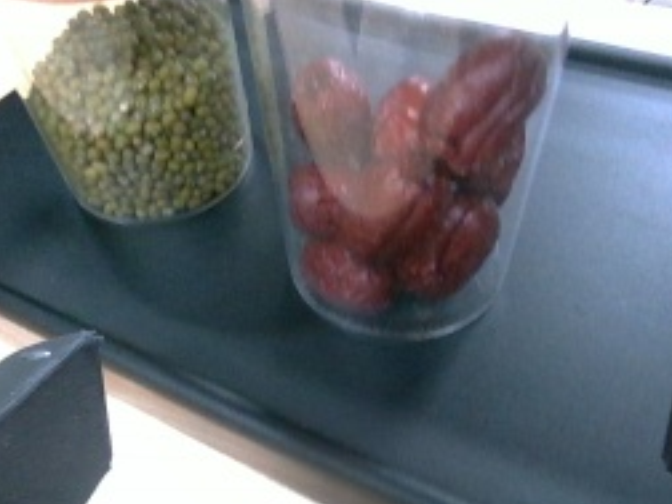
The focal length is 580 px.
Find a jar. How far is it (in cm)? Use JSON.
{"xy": [132, 92], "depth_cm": 15.7}
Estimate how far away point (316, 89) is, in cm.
12.3
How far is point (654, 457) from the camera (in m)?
0.13
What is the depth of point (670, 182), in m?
0.18
